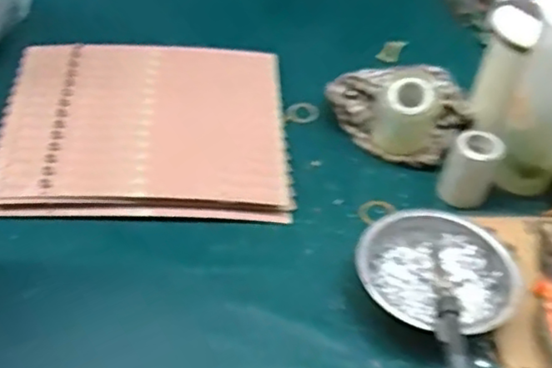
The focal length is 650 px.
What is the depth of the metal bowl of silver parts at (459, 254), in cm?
55.4
